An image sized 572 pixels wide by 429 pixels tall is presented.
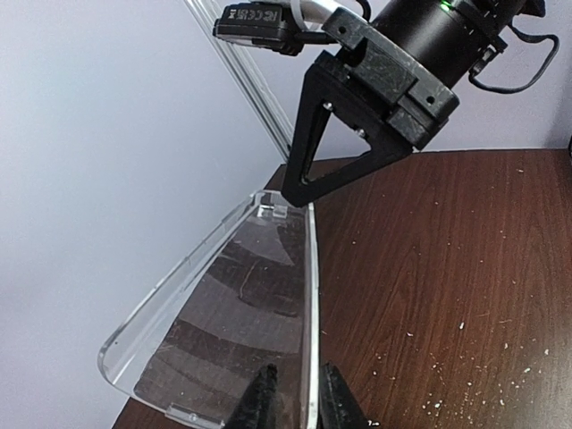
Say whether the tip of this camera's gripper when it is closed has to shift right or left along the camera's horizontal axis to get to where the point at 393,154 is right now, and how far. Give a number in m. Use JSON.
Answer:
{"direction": "right", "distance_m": 0.045}

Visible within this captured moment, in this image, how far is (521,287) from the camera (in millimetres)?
308

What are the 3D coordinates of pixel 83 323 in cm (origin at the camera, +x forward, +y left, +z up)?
(43.9, 38.7, -18.4)

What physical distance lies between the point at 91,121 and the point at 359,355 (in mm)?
589

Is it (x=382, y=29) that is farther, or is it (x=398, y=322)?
(x=398, y=322)

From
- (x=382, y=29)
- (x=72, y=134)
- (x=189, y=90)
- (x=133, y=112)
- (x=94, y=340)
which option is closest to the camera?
(x=382, y=29)

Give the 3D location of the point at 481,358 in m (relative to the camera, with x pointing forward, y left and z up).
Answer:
(0.282, -0.219, -0.158)

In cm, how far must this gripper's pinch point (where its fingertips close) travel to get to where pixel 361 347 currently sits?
31.2

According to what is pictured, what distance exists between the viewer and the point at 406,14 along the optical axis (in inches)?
4.26

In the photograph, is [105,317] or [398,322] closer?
[398,322]

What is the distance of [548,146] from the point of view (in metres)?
0.445

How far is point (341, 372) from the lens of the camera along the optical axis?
358 millimetres

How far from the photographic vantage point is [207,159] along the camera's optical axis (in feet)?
2.134

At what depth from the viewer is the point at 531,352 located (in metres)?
0.251

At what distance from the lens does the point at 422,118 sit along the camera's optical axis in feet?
0.358

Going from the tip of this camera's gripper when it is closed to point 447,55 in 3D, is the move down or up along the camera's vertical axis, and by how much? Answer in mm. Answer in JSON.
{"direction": "up", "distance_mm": 129}

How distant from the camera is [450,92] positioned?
3.85 inches

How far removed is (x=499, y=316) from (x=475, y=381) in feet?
0.285

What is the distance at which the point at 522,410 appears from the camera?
0.707 ft

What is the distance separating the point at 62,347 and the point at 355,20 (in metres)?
0.618

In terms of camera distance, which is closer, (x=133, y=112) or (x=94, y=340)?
(x=94, y=340)

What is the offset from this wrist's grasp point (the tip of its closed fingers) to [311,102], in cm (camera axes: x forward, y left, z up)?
(5.1, -0.8, 11.4)

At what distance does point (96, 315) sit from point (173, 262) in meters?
0.196

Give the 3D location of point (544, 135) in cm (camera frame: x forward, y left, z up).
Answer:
(43.9, -50.0, 17.7)

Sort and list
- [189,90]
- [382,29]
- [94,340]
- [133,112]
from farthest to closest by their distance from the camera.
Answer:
[189,90]
[133,112]
[94,340]
[382,29]

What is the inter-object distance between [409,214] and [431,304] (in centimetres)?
17.7

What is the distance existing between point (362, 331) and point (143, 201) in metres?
0.458
